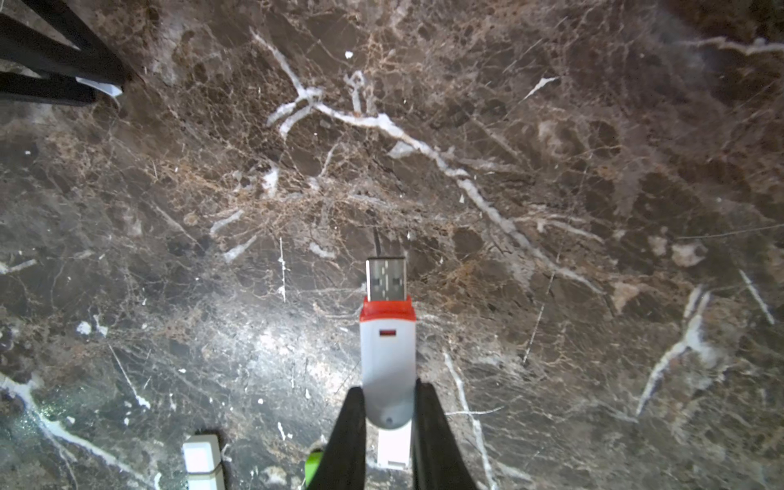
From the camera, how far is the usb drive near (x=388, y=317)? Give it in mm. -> The camera is 84mm from the usb drive near (x=388, y=317).
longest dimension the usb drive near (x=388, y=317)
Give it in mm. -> Looks like 52mm.
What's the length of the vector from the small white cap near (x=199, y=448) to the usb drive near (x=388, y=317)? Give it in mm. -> It's about 163mm.
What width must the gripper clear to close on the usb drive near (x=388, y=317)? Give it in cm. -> It measures about 1.7cm.
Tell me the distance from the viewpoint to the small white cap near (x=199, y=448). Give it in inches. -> The small white cap near (x=199, y=448) sits about 6.3in away.
